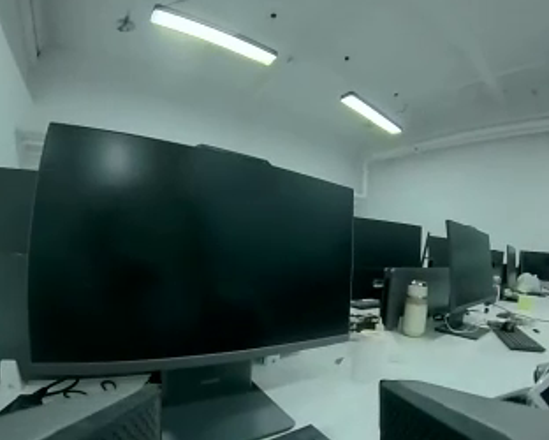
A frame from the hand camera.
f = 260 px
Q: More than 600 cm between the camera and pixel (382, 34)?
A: No.
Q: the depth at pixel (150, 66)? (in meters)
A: 3.113
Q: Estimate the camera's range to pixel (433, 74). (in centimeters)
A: 303.0
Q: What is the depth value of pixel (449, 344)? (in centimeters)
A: 77.9
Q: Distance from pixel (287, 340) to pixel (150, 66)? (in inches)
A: 151.9
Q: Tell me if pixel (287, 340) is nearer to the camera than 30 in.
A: Yes.
